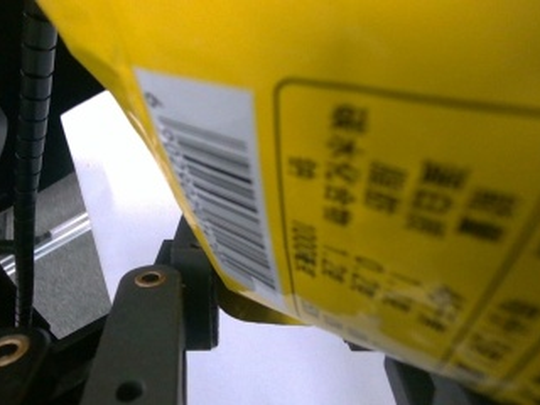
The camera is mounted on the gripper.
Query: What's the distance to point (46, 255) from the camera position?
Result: The depth is 110.1 centimetres.
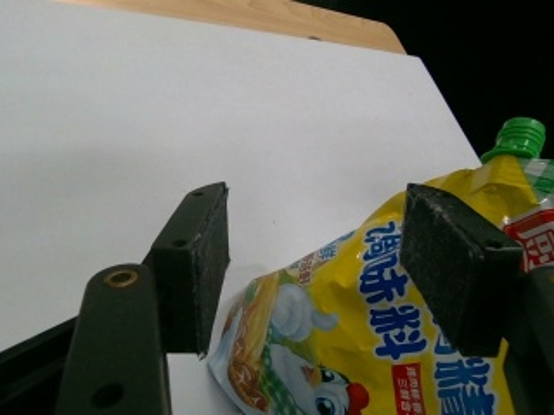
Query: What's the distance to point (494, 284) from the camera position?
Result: The depth is 7.3 centimetres.
